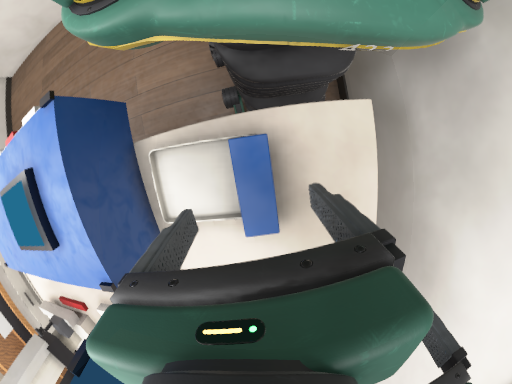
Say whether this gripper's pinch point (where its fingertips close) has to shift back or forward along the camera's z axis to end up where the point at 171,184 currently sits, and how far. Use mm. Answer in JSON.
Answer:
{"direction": "forward", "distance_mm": 112}

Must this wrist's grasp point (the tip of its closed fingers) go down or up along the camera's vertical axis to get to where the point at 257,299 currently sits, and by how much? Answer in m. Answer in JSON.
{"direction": "down", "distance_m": 0.018}

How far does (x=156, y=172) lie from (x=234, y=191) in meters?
0.13

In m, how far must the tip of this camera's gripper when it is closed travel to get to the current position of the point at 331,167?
0.17

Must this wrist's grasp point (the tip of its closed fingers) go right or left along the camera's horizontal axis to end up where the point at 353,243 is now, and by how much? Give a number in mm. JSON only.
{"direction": "right", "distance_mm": 41}

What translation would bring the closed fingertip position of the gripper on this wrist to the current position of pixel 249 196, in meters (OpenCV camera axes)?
(-0.004, -0.009, 0.081)

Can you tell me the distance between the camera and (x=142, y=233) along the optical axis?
10.72 inches

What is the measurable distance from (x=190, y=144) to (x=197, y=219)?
4.50 inches

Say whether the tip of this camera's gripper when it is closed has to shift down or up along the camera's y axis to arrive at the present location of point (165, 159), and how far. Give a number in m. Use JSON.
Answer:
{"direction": "up", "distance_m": 0.065}

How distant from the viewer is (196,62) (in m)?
0.92

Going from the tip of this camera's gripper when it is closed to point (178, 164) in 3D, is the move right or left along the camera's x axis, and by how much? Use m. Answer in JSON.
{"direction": "left", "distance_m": 0.113}

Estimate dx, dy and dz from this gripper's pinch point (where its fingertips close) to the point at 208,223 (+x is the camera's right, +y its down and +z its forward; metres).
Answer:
(-0.074, 0.036, 0.135)

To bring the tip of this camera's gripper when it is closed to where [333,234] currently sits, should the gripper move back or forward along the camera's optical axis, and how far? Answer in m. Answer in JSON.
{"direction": "back", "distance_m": 0.060}

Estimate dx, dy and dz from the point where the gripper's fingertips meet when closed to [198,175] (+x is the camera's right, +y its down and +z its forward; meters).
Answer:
(-0.082, -0.040, 0.108)

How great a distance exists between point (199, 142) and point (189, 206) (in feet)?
0.35

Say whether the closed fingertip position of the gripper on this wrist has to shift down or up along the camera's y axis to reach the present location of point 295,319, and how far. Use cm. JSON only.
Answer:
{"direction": "down", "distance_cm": 1.7}

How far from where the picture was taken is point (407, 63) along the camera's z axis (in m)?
0.41

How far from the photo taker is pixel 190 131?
276 mm

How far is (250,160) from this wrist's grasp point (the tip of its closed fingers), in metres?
0.09

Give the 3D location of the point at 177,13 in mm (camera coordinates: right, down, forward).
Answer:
(-57, -129, 96)
